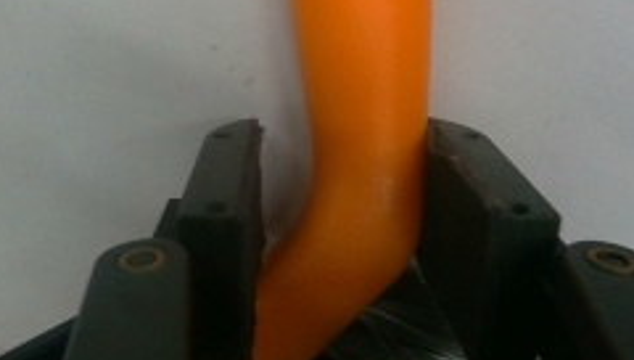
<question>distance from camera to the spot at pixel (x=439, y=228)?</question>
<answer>around 8.5 centimeters</answer>
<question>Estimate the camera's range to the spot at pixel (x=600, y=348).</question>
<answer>around 5.9 centimeters</answer>
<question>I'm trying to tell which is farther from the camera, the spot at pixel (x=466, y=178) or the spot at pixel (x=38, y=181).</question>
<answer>the spot at pixel (x=38, y=181)</answer>
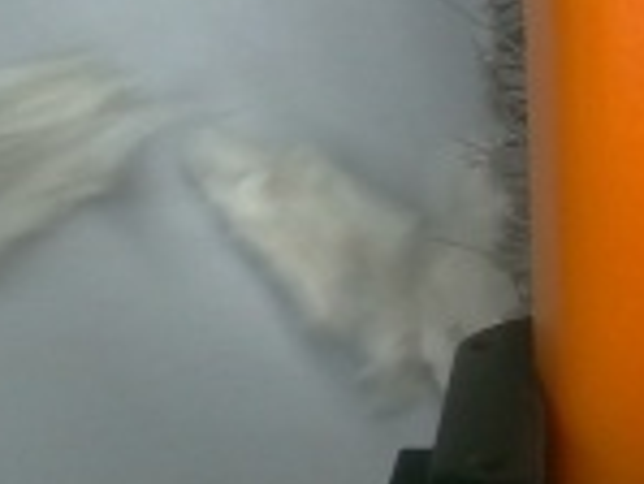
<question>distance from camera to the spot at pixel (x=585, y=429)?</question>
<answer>around 8.1 centimeters</answer>
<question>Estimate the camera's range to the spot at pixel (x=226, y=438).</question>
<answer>around 15.5 centimeters</answer>
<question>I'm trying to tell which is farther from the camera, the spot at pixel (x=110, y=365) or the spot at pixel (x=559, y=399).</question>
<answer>the spot at pixel (x=110, y=365)</answer>
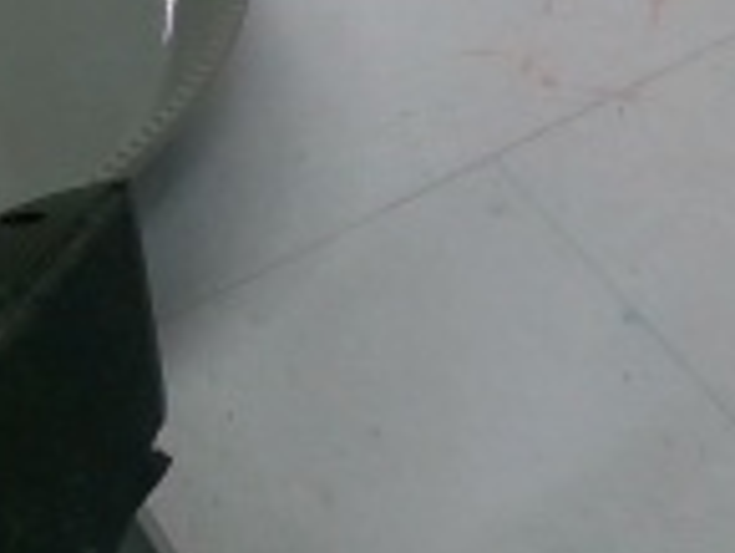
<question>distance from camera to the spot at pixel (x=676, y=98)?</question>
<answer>around 21.5 centimeters</answer>
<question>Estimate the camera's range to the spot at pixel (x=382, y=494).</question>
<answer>around 16.7 centimeters</answer>
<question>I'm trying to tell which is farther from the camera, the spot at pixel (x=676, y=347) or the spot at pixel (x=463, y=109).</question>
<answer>the spot at pixel (x=463, y=109)</answer>
